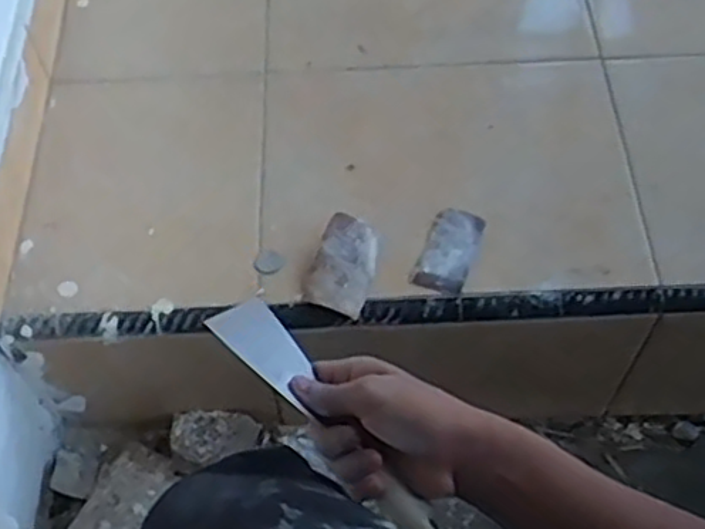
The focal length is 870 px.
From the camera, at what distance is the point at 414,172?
92.7 centimetres

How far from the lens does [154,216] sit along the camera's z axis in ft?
3.020

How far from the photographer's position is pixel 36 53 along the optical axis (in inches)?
38.37

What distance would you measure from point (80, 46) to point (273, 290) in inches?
17.29

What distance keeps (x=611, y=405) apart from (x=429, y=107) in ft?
1.380

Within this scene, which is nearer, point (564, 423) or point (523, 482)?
point (523, 482)

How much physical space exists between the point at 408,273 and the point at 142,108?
0.387 meters

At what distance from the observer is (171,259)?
88.9 centimetres

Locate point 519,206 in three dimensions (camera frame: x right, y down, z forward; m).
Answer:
(0.172, -0.059, 0.903)

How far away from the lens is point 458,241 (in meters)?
0.885

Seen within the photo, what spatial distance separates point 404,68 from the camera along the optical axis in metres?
1.010

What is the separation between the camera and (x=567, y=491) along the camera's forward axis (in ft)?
1.738

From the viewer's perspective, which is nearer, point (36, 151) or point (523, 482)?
point (523, 482)

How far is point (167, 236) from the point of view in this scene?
90.6 cm

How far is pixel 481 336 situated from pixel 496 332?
0.067 ft

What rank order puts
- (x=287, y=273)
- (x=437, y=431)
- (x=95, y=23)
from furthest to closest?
(x=95, y=23), (x=287, y=273), (x=437, y=431)

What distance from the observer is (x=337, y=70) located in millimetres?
1033

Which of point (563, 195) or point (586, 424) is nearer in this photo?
point (563, 195)

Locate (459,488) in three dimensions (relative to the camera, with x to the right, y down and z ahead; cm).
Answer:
(6.7, 13.9, 54.3)

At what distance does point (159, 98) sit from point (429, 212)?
1.181 feet

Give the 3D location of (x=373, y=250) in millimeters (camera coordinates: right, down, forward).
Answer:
(20, -13, 867)

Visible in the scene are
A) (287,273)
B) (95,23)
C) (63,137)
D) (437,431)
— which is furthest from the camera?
(95,23)

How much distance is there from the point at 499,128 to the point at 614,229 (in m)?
0.166
